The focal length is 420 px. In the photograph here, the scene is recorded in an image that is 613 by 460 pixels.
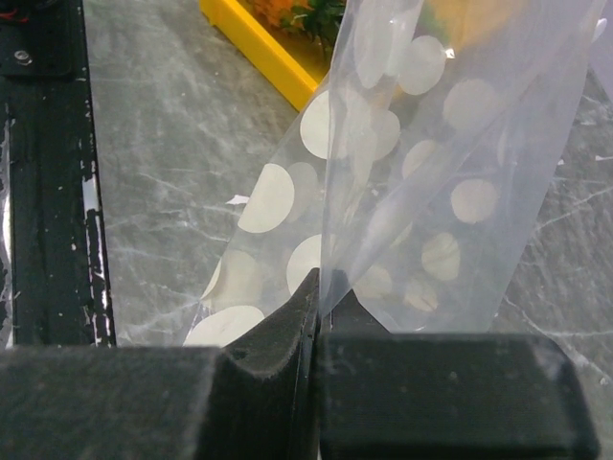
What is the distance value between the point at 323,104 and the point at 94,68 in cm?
34.6

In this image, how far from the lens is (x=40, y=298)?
0.33m

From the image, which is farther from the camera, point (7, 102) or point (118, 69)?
point (118, 69)

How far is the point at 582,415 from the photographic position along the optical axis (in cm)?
2.9

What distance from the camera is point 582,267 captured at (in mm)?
464

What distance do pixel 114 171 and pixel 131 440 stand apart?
1.281ft

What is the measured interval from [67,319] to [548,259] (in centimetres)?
47.8

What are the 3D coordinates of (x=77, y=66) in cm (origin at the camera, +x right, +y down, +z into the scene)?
(-21.6, -15.5, 41.1)

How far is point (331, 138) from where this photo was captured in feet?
0.54

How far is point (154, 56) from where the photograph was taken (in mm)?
438

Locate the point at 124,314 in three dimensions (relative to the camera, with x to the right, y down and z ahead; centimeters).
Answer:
(-14.1, 6.7, 34.0)

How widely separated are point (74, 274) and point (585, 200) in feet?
1.88

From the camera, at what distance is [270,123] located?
43.9 cm

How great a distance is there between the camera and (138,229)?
0.37m

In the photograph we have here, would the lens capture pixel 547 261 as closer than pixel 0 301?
No

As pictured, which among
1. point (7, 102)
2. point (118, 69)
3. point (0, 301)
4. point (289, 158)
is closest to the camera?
point (289, 158)

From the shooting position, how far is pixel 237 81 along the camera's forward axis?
0.45 m

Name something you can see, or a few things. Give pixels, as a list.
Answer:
- zip-top bag (429, 163)
